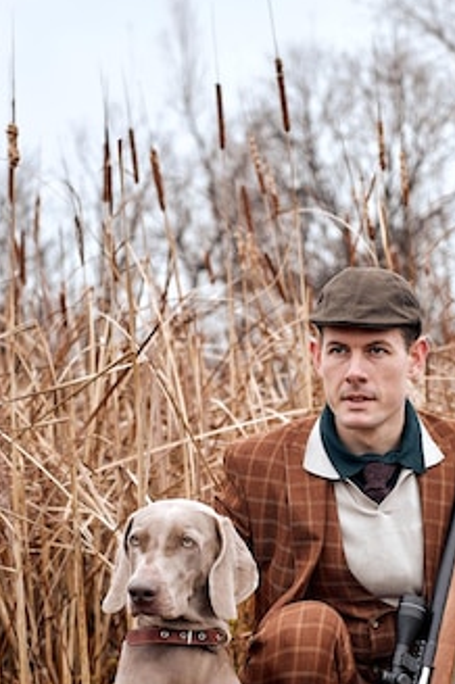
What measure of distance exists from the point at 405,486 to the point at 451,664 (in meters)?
0.50

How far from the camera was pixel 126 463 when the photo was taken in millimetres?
4126

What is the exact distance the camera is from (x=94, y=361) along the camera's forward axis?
4258 millimetres

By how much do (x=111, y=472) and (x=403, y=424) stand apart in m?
1.32

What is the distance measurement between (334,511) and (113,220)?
129 centimetres

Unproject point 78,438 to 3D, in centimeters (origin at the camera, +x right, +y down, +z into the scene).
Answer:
(-48, 31, 407)

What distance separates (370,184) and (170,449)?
1.12m

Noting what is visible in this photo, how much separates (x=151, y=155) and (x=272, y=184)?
0.71m

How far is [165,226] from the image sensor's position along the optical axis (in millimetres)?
3768

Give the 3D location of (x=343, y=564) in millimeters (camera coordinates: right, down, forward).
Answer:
(294, 564, 3163)

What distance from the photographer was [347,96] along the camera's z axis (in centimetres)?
2341

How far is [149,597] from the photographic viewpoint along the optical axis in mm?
2449

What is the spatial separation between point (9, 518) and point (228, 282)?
1.07 metres

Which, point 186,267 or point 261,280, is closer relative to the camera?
point 261,280

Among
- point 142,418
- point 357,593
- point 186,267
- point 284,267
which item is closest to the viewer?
point 357,593

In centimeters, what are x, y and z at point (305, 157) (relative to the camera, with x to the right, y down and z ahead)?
(140, -327, 2268)

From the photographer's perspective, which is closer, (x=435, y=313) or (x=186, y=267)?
(x=435, y=313)

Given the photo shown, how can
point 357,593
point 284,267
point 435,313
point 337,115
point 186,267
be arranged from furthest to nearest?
1. point 337,115
2. point 186,267
3. point 435,313
4. point 284,267
5. point 357,593

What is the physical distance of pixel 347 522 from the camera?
10.5 feet

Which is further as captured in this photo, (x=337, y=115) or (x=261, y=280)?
(x=337, y=115)

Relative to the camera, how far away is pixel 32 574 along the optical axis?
161 inches

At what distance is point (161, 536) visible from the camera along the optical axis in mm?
2545

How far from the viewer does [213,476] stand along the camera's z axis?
406 cm
